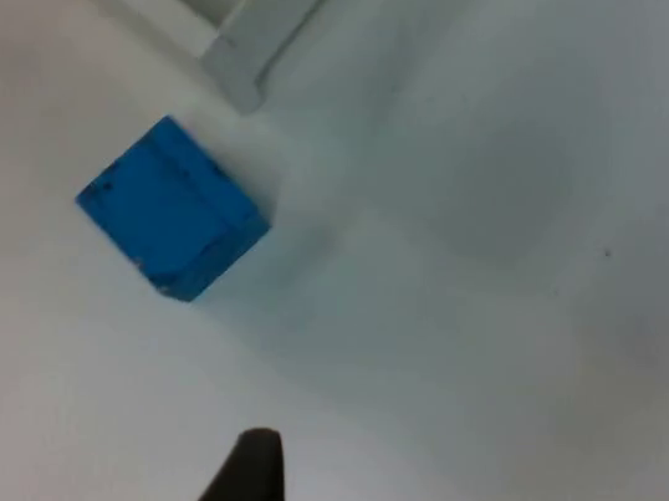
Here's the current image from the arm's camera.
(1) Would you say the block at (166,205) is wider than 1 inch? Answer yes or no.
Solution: Yes
